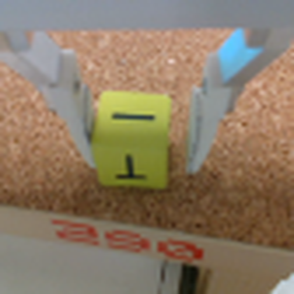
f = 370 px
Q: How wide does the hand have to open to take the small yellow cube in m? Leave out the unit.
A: 0.032
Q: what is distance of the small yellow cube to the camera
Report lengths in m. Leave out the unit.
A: 0.162
